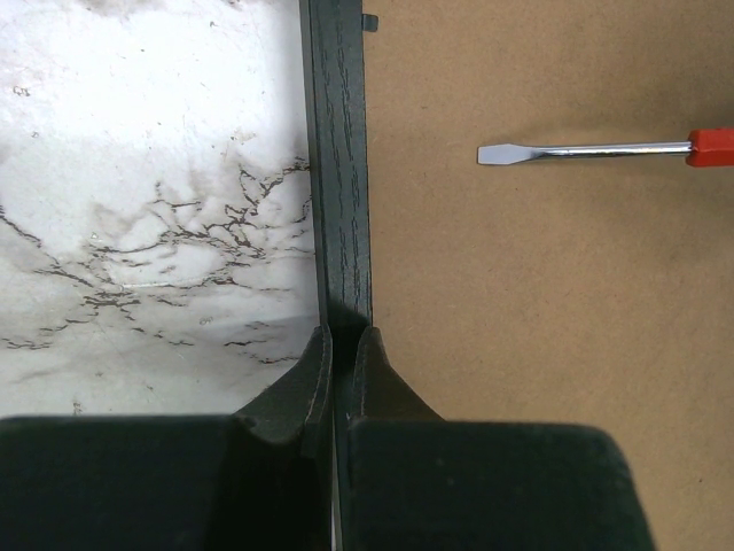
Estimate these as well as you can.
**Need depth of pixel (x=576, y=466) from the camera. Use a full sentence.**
The range from the camera to pixel (x=576, y=466) is 3.2 centimeters.

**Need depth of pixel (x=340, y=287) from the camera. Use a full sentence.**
The range from the camera to pixel (x=340, y=287) is 14.2 centimeters.

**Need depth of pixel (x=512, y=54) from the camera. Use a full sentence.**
The range from the camera to pixel (x=512, y=54) is 14.5 centimeters.

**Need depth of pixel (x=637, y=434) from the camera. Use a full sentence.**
The range from the camera to pixel (x=637, y=434) is 21.2 centimeters.

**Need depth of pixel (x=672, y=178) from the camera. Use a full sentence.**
The range from the camera to pixel (x=672, y=178) is 17.8 centimeters.

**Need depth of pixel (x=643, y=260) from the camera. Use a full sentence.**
The range from the camera to pixel (x=643, y=260) is 18.5 centimeters.

